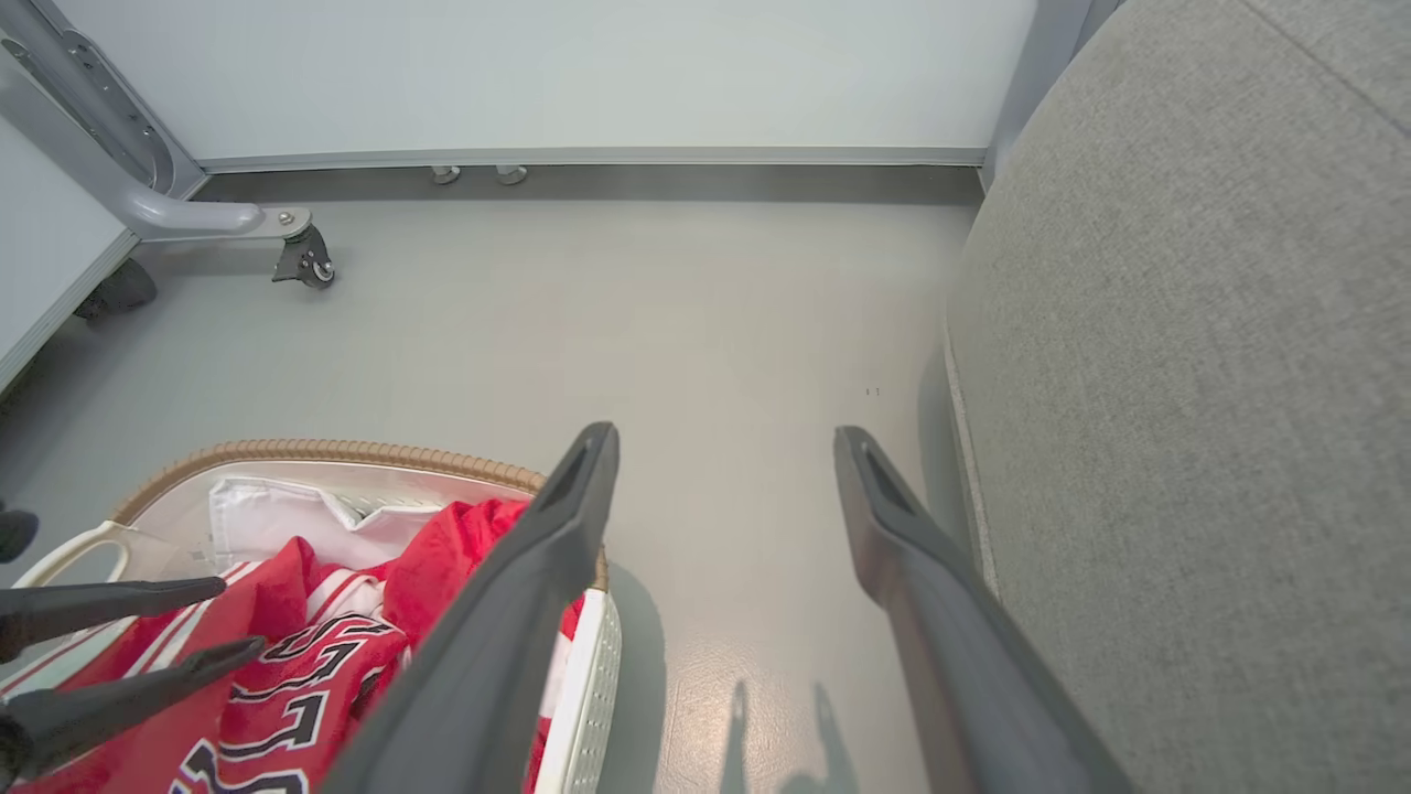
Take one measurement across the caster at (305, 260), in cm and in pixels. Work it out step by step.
Physical span ≈ 6.4 cm
Opposite edges: (302, 282), (312, 224)
Span in pixels = sqrt((312 - 302)^2 + (282 - 224)^2) = 59 px
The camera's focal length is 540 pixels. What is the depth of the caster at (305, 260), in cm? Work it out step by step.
Depth = focal length * physical span / span in pixels = 540 * 6.4 / 59 = 58.6 cm
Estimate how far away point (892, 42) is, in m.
0.462
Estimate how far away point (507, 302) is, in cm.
56.4
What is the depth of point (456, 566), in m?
0.274
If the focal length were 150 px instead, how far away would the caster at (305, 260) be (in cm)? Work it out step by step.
Depth = focal length * physical span / span in pixels = 150 * 6.4 / 59 = 16.3 cm
